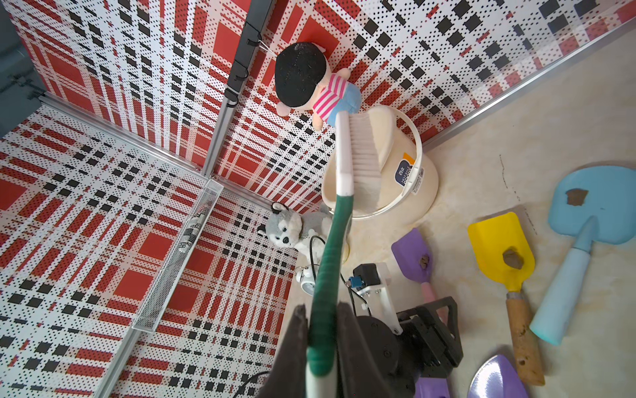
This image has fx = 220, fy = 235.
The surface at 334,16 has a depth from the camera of 41.0 centimeters.
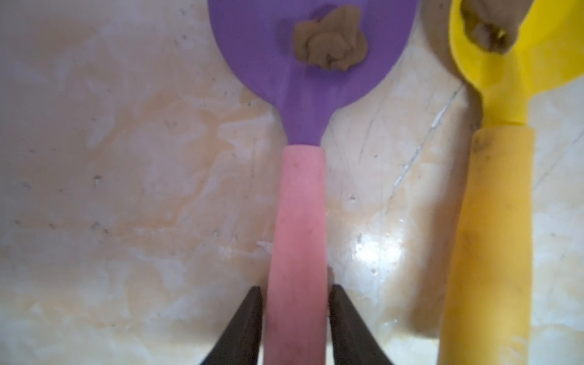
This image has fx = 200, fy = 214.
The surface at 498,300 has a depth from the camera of 7.8 centimeters.
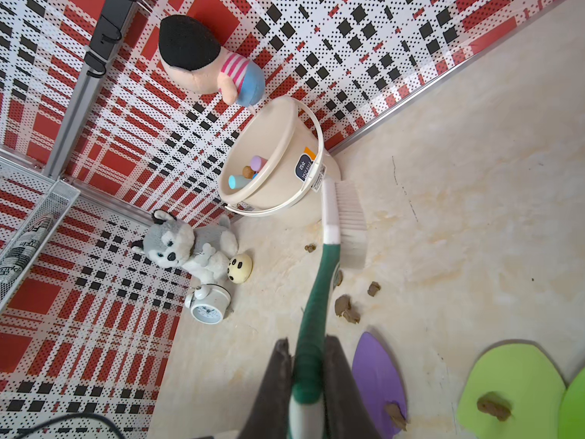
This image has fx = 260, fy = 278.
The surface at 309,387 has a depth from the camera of 7.7 centimeters.
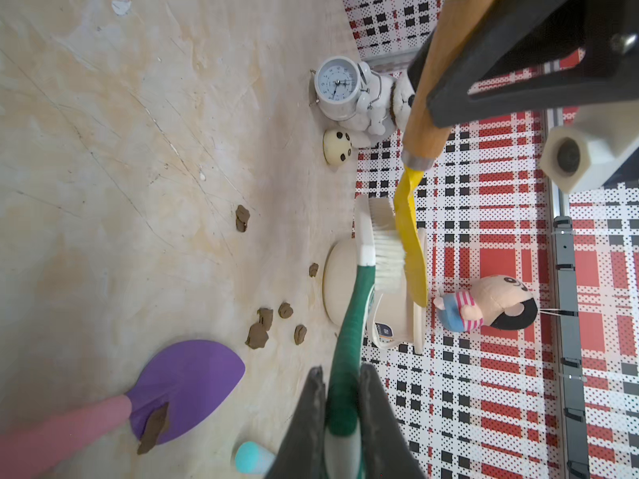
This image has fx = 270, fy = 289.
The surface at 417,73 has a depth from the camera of 12.5 centimeters.
